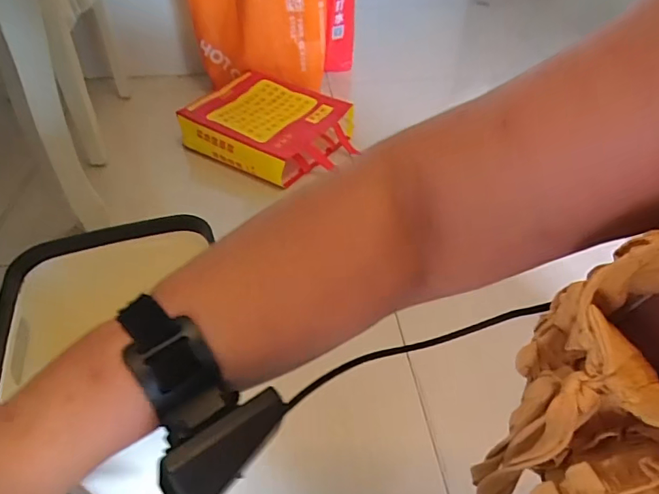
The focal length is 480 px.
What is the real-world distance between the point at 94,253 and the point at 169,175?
1214mm

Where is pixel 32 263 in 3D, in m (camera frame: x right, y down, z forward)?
(-0.343, 0.020, 0.539)

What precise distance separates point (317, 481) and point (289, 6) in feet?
4.014

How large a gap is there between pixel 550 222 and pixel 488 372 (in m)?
0.419

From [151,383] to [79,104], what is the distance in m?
1.176

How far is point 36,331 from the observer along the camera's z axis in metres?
0.573

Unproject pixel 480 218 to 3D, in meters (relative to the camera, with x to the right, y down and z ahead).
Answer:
(0.074, -0.014, 0.246)

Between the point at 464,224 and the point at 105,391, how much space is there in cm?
19.0

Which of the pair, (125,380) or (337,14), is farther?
(337,14)

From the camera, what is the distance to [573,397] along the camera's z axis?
19.5 centimetres

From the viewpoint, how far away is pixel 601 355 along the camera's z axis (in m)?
0.190

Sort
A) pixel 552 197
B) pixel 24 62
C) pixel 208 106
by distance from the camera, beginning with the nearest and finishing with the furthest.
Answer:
pixel 552 197 < pixel 24 62 < pixel 208 106

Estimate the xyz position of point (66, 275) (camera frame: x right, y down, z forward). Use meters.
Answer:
(-0.318, 0.034, 0.567)

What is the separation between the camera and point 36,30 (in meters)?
0.772

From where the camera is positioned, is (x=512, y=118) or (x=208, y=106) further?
(x=208, y=106)

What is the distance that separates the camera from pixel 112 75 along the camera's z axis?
1.686 m

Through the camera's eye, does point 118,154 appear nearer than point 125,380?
No

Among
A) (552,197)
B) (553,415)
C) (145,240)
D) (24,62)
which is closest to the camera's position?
(553,415)

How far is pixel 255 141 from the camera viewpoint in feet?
3.773

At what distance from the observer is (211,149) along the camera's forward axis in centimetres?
124.1

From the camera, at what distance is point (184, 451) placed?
0.221 meters

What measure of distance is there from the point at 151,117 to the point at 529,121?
165.3 cm

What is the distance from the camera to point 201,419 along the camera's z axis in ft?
0.763
